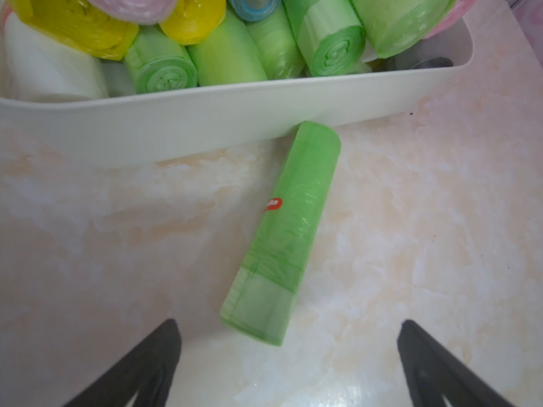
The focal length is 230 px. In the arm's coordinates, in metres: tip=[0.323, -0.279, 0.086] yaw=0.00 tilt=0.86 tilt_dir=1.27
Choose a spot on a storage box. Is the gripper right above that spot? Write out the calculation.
Storage box: at (181, 120)
Spot straight below the gripper: (267, 320)
Error right in the picture ≈ -0.057 m
Error up in the picture ≈ 0.098 m
Picture right, in the arm's axes = (cos(yaw), sin(yaw)) = (cos(0.00), sin(0.00)) = (1.000, 0.000)
Picture up, in the arm's axes = (-sin(yaw), cos(yaw)) = (0.000, 1.000)
Move = error right × picture right + error up × picture up = -0.057 × (1.000, 0.000) + 0.098 × (0.000, 1.000) = (-0.057, 0.098) m
New position = tip + move = (0.323, -0.279) + (-0.057, 0.098) = (0.266, -0.181) m
Length of the move = √((-0.057)² + 0.098²) = 0.113 m
Lined up (within 0.02 m)? 0.113 ≥ 0.02, so no
